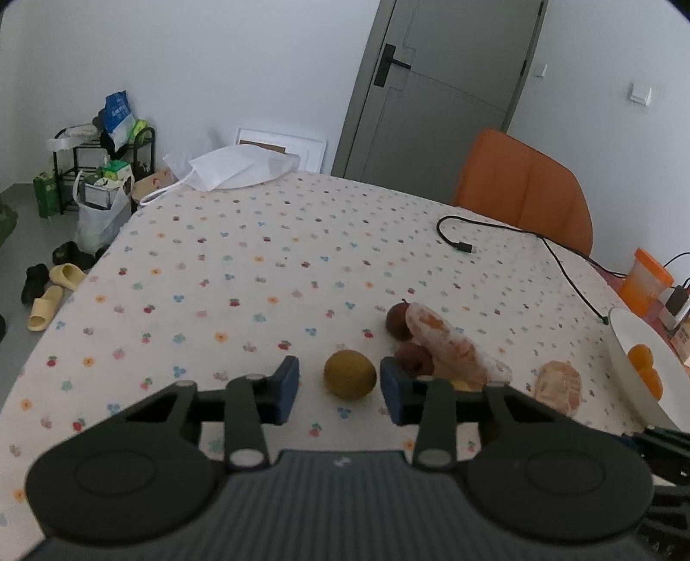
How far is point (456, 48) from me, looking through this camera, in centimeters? Around 120.3 cm.
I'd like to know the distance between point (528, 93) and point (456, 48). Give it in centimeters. About 45.4 cm, straight-line.
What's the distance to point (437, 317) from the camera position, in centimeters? It's roughly 17.8 cm from the lens.
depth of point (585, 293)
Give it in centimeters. I'd estimate 38.0 cm.
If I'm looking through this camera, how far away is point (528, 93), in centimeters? Roughly 126.4 cm.
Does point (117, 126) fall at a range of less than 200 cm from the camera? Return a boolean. true
